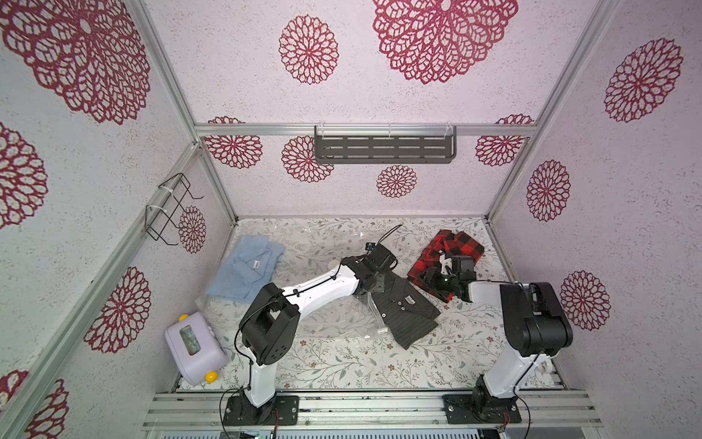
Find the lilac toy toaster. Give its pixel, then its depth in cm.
(197, 353), 76.5 cm
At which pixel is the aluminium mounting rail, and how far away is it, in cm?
(341, 412), 76.6 cm
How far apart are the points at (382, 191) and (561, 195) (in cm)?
62.8
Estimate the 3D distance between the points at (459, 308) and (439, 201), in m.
0.500
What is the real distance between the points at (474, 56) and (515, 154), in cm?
42.4
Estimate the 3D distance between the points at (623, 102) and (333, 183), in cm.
89.1
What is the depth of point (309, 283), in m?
0.555
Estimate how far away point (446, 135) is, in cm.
94.5
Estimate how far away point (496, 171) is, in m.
1.105
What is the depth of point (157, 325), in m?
0.796
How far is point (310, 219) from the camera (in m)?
1.231
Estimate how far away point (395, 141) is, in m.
0.958
